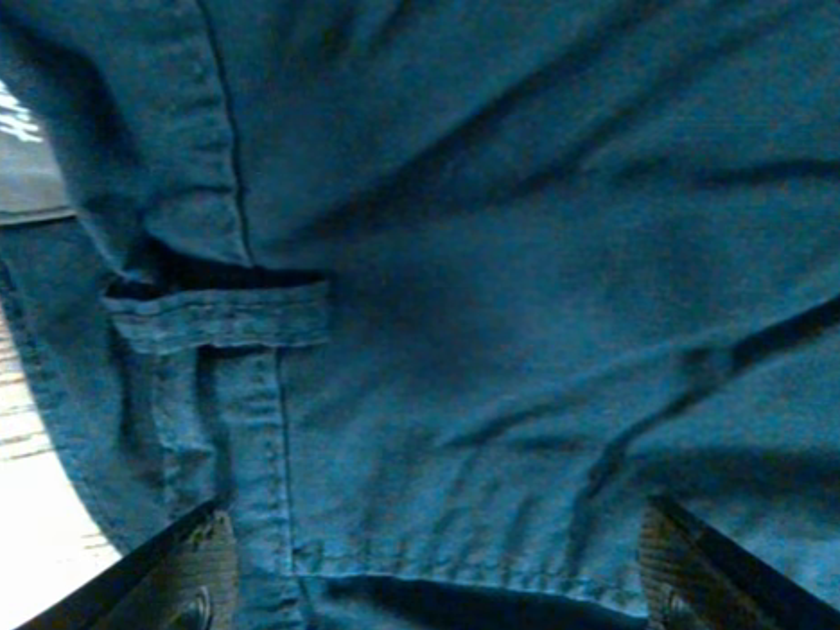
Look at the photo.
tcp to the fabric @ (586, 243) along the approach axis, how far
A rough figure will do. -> 2 inches
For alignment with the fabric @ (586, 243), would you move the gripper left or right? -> right
